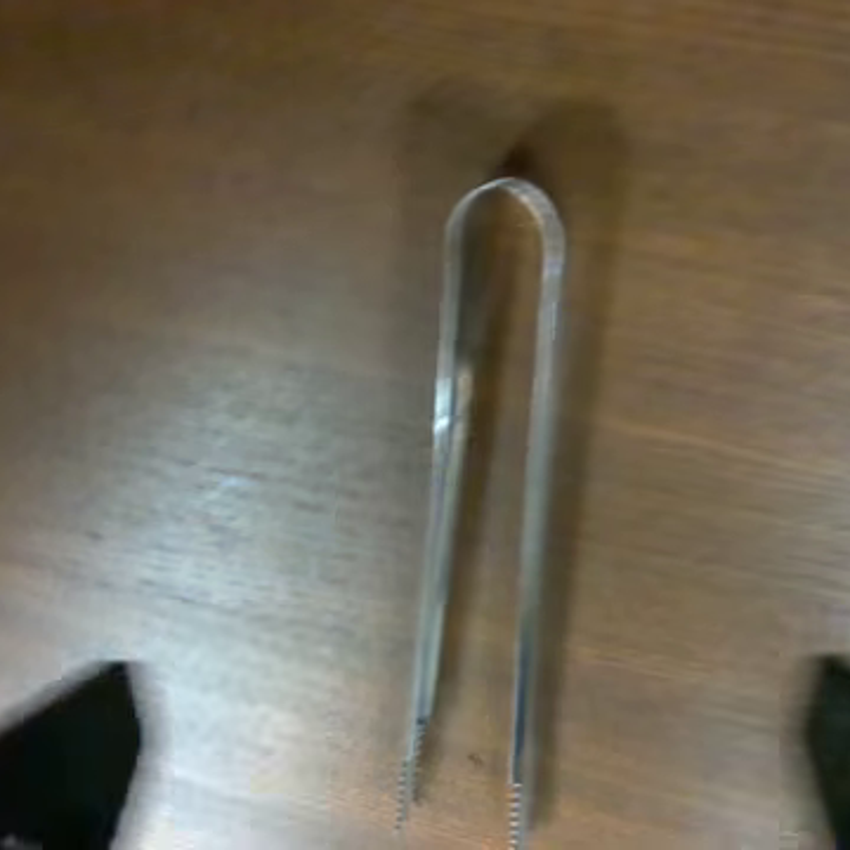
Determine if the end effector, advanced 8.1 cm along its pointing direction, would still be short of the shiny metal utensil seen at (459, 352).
yes

